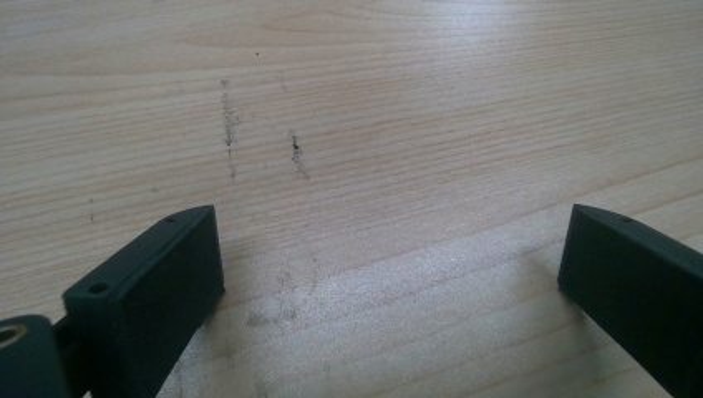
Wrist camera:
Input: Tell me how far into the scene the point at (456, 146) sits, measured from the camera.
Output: Roughly 11.8 centimetres from the viewpoint.
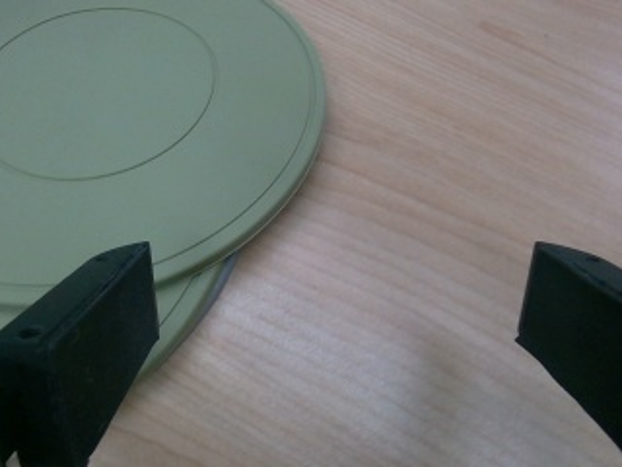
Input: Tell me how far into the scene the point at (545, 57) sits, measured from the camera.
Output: Roughly 18.7 centimetres from the viewpoint.
